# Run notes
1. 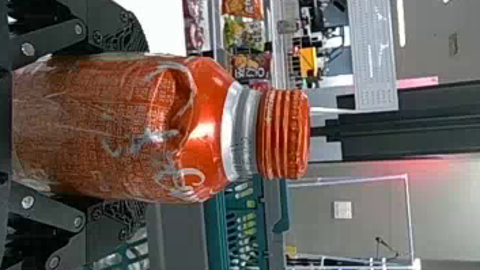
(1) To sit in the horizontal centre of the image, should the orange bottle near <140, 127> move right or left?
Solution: right
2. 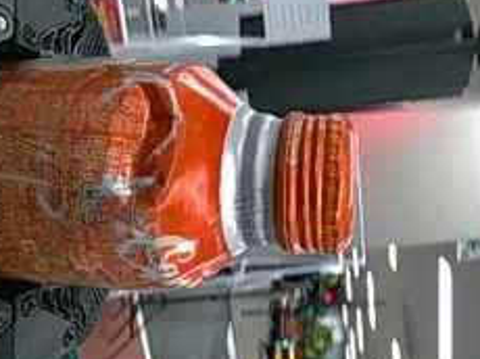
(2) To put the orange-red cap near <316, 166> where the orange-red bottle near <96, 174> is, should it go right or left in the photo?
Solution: left
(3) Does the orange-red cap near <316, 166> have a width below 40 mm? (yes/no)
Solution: yes
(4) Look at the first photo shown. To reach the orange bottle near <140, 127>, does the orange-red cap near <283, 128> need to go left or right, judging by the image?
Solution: left
